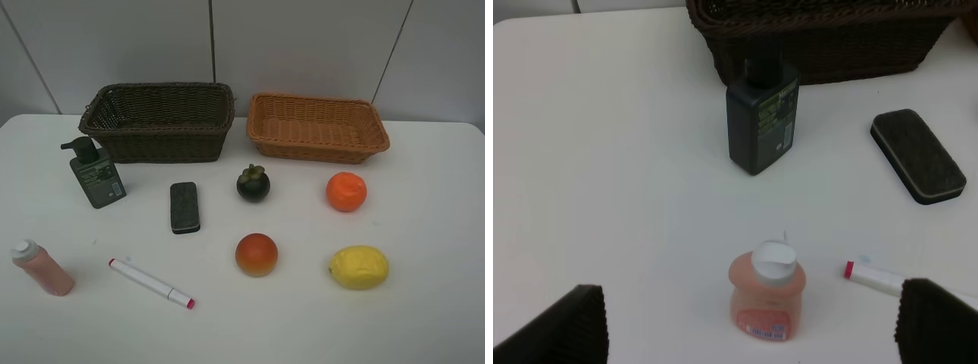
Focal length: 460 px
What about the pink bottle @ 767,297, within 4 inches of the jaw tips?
No
